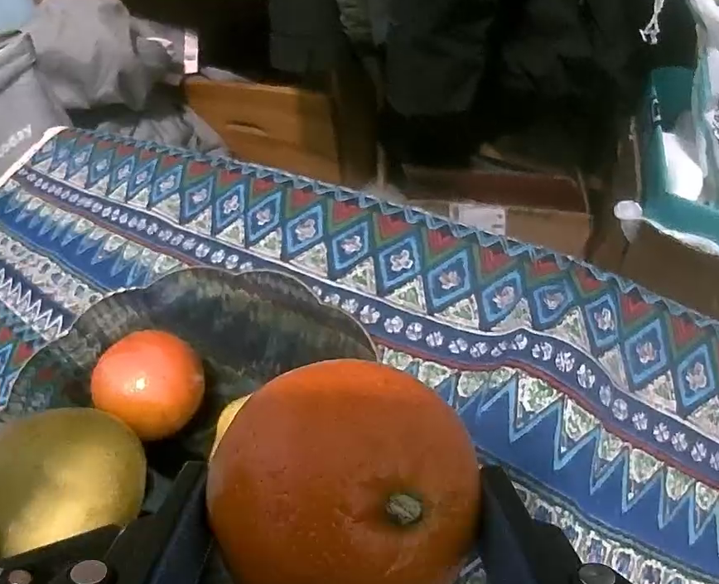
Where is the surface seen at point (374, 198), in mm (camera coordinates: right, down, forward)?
(11, -67, 361)

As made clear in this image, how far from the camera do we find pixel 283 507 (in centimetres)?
8.7

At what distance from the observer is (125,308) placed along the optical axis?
302 millimetres

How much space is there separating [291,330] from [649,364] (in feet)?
0.677

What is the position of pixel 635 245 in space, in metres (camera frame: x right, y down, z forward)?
(0.266, -0.050, 0.442)

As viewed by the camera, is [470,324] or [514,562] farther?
[470,324]

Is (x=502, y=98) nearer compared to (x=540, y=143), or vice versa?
(x=502, y=98)

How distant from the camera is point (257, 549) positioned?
0.282 ft

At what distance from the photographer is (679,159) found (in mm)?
456

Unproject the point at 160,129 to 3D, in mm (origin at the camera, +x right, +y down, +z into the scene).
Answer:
(-353, -299, 841)

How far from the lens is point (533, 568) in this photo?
73 mm

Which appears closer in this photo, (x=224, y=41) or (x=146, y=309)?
(x=146, y=309)

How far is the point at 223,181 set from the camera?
1.303 ft

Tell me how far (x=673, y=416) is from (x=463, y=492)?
21.5cm

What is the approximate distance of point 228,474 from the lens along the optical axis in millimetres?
95

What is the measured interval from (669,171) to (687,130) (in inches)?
2.71

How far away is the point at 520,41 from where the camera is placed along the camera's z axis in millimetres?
530

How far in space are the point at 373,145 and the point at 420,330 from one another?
665 millimetres

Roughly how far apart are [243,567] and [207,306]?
0.241m

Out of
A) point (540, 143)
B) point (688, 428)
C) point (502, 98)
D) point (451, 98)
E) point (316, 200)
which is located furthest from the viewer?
point (540, 143)

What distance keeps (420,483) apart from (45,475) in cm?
13.2

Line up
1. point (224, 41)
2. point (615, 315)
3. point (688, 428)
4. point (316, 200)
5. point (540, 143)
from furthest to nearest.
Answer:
point (224, 41), point (540, 143), point (316, 200), point (615, 315), point (688, 428)

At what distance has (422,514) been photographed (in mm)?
87
